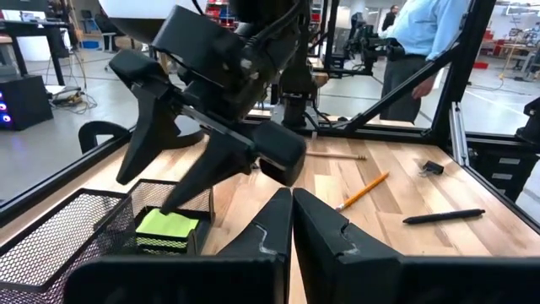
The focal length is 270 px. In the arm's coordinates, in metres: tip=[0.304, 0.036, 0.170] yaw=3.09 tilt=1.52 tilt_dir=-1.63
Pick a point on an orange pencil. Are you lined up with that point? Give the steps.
Orange pencil: pixel (349, 202)
Going straight down, the gripper lands: below the image
Offset right in the image ≈ 0.122 m
Offset up in the image ≈ 0.280 m
Image right, in the arm's axes = (cos(yaw), sin(yaw)) = (cos(3.09), sin(3.09)) = (-0.999, 0.052)
Image up, in the arm's axes = (-sin(yaw), cos(yaw)) = (-0.052, -0.999)
Move = offset right * image right + offset up * image up = 0.122 * (-0.999, 0.052) + 0.280 * (-0.052, -0.999) = (-0.136, -0.273) m
Goal = tip + move = (0.304, 0.036) + (-0.136, -0.273) = (0.168, -0.237) m
Length of the move = sqrt((-0.136)^2 + (-0.273)^2) = 0.305 m
Lined up (within 0.02 m)? 0.305 >= 0.02, so no
